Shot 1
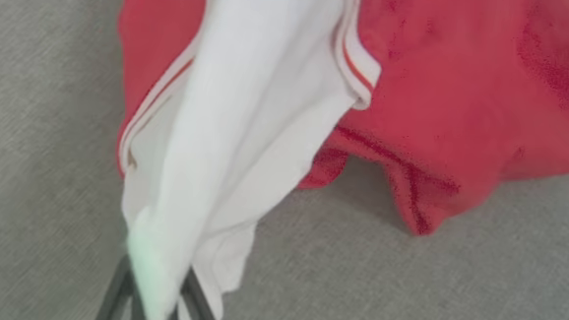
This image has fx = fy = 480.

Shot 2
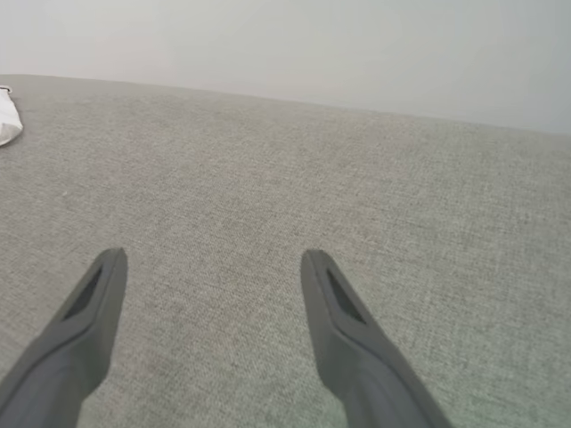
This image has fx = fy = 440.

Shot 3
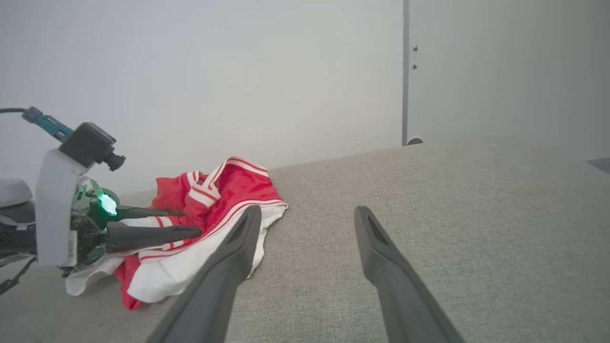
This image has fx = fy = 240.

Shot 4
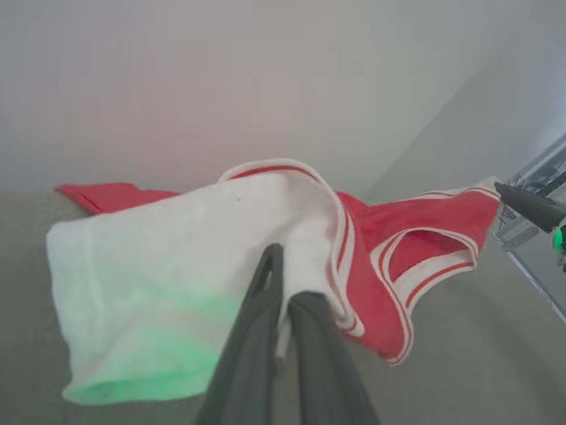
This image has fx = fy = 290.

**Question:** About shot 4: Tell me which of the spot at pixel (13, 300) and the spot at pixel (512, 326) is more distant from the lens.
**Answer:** The spot at pixel (512, 326)

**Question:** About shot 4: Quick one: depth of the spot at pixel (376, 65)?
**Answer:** About 16.8 in

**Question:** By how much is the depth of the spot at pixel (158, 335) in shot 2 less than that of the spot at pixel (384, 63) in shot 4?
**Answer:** 10.9 in

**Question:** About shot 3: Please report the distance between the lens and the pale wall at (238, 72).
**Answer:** About 20.5 in

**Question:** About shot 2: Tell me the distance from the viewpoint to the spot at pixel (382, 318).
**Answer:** About 6.3 in

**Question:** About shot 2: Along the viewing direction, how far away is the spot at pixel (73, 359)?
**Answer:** About 3.0 in

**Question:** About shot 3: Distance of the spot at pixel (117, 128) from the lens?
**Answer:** About 22.4 in

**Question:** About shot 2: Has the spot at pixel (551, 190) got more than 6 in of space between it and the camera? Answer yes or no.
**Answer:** Yes

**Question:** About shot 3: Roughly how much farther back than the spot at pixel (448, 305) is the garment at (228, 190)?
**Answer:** About 5.6 in

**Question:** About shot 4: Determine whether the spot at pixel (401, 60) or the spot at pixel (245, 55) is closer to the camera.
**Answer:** The spot at pixel (245, 55)

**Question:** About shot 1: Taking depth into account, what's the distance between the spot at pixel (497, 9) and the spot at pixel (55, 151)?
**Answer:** About 8.2 in

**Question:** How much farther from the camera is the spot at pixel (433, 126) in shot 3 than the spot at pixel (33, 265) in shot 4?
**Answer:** 16.1 in

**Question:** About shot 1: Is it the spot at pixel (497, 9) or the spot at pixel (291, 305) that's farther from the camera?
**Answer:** The spot at pixel (497, 9)

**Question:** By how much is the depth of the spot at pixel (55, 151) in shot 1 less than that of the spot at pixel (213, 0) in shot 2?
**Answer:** 11.4 in

